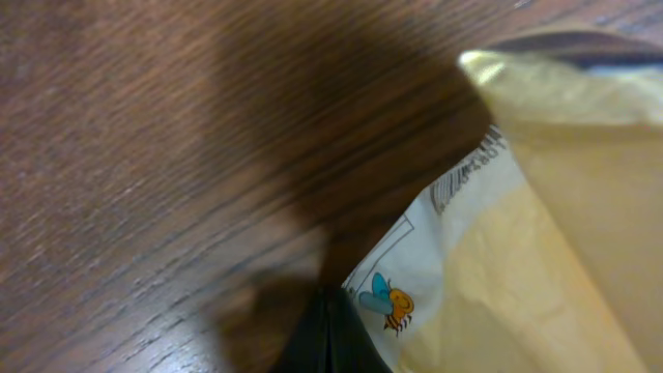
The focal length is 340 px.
(1) How long would a straight line from the spot at pixel (x=120, y=67) to the spot at pixel (x=436, y=16) be, in cm? Leave out the unit.
Solution: 7.7
(2) What's the depth to the spot at pixel (x=316, y=86), in cm? Leave out the unit.
Solution: 8.3
(3) Tell me the distance from the camera to the spot at pixel (x=114, y=182). Use cm. Leave out the unit.
Solution: 8.8
